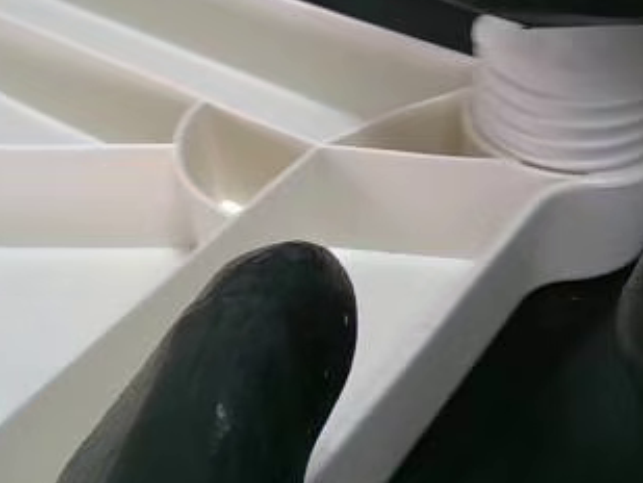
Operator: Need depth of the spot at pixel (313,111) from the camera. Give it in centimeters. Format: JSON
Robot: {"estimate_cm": 21.2}
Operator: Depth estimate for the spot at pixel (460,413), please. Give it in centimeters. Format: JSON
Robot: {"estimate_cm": 16.8}
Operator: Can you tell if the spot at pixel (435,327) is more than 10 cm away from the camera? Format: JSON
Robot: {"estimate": true}
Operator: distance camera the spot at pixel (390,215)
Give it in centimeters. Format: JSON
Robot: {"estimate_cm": 17.6}
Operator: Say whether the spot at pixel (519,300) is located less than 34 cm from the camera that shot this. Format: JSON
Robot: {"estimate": true}
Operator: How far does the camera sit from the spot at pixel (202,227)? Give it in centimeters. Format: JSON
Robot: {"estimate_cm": 17.5}
